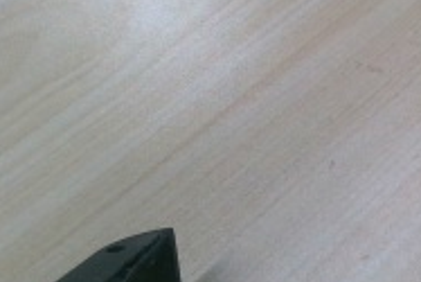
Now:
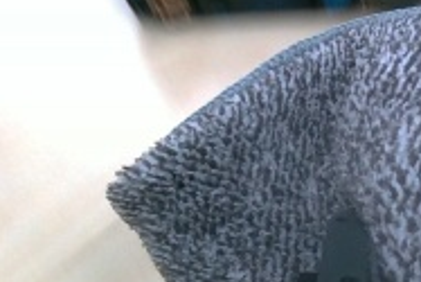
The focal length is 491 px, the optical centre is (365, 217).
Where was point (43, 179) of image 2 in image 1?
out of view
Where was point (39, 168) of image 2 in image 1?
out of view
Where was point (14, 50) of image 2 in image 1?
out of view
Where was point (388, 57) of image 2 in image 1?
out of view
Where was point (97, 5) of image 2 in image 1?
out of view
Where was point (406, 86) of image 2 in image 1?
out of view
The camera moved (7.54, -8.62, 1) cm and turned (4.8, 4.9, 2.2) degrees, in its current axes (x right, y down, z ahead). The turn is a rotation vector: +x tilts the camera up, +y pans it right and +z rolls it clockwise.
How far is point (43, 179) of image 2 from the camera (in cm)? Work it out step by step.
Match in image 1: out of view, so can't triangulate
Depth by eye ≈ 16.8 cm
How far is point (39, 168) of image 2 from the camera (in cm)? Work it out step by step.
Match in image 1: out of view, so can't triangulate
Depth by eye ≈ 17.0 cm
